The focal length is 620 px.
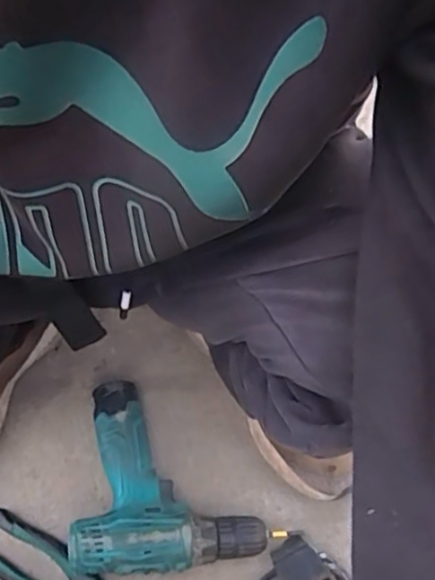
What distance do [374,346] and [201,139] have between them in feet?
0.329

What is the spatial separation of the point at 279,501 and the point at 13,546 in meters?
0.270

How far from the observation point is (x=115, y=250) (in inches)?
12.08

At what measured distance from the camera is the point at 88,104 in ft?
0.833

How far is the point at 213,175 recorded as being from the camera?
0.246 meters

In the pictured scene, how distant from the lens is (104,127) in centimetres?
26.1

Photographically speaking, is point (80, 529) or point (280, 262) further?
point (80, 529)

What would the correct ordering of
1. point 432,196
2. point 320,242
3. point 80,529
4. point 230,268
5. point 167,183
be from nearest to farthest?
point 432,196 < point 167,183 < point 320,242 < point 230,268 < point 80,529

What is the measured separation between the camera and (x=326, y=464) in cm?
59.5

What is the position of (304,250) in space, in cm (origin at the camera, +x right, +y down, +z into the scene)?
(4.4, -1.9, 31.5)

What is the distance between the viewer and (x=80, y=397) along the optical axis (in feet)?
2.198

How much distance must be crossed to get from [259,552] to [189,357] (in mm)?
237

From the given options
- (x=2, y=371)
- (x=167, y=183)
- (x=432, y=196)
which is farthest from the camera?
(x=2, y=371)

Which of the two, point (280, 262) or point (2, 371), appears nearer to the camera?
point (280, 262)

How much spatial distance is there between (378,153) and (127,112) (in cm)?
9.9

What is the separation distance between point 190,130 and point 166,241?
0.211 feet

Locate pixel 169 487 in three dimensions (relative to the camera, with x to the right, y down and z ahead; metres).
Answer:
(-0.048, 0.197, 0.595)

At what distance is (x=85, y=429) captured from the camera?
652mm

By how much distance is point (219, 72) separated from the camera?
0.224 metres

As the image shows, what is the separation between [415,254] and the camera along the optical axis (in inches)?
8.13

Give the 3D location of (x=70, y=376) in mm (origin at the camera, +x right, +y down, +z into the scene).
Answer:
(-165, 98, 681)

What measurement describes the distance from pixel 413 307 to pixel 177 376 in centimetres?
50.0
